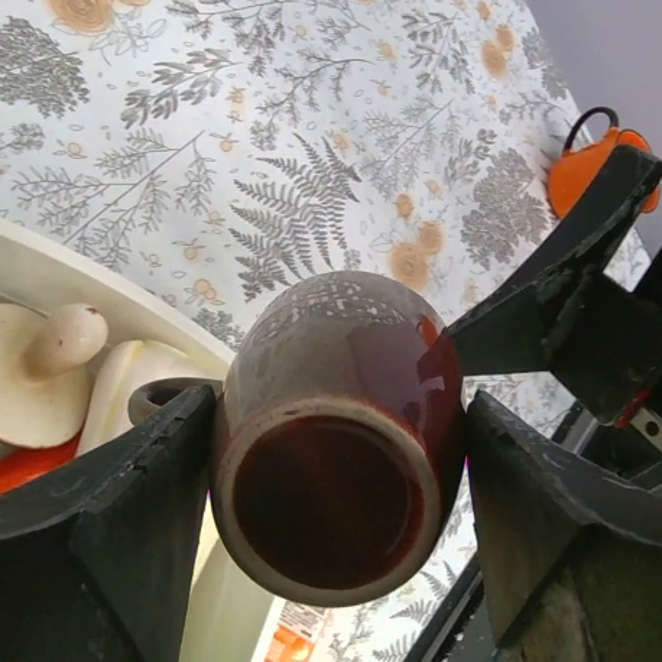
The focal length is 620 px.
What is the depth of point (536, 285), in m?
0.24
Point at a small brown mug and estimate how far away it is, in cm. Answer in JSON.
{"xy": [336, 444], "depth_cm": 10.9}
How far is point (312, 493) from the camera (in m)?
0.11
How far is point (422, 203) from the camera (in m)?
0.57
